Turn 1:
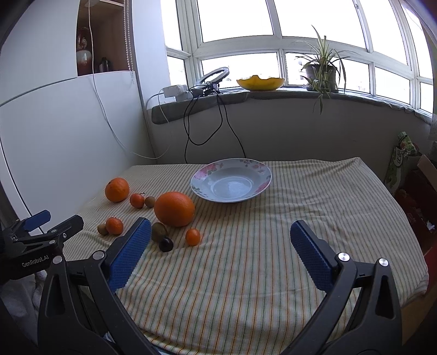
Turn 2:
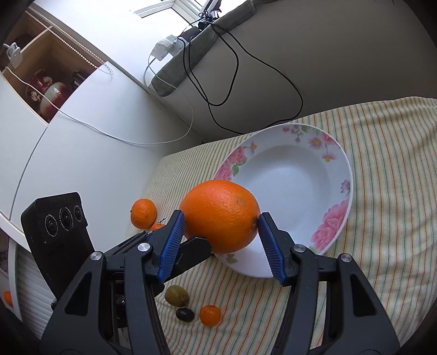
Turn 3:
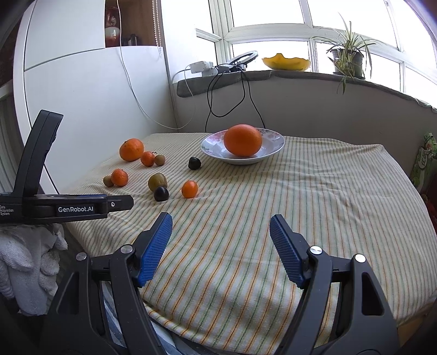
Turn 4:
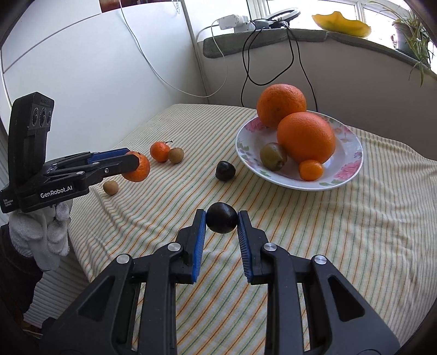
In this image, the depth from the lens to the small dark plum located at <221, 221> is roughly 111 millimetres.
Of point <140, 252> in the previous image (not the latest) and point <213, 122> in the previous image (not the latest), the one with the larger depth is point <213, 122> in the previous image (not the latest).
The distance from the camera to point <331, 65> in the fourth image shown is 306 millimetres.
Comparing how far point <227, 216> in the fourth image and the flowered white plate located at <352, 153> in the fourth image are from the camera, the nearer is point <227, 216> in the fourth image.
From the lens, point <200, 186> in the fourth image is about 221 millimetres away.
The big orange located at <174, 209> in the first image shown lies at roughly 269 millimetres from the camera.
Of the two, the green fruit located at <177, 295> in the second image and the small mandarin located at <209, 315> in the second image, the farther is the green fruit.
